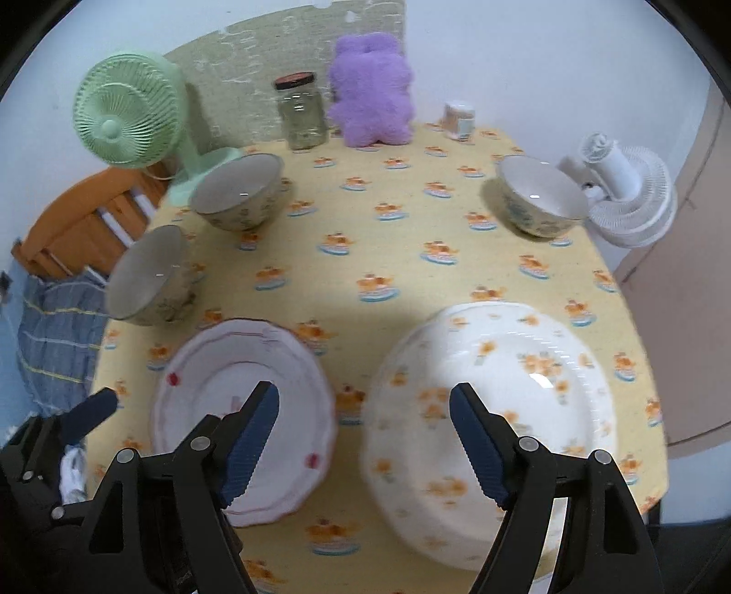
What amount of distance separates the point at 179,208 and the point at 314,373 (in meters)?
0.417

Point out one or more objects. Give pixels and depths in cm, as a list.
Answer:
- smaller patterned bowl (539,197): 29.9 cm

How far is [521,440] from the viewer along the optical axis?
0.071 meters

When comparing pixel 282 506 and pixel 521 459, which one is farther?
pixel 282 506

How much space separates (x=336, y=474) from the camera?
198 mm

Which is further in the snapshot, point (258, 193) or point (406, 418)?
point (258, 193)

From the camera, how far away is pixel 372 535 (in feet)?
0.555

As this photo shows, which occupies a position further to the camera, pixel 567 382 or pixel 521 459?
pixel 567 382

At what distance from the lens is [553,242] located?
299 millimetres

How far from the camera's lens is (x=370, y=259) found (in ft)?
0.985

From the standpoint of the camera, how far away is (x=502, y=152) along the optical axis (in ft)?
1.343

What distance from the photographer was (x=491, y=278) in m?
0.276

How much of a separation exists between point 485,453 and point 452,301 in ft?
0.671

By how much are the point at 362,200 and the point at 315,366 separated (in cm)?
23.7

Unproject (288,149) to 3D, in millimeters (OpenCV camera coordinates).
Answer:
(-141, -306, 449)

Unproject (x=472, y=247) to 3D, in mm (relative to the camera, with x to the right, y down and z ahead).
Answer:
(125, -75, 299)

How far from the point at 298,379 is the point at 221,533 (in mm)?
180

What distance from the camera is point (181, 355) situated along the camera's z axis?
0.736 ft
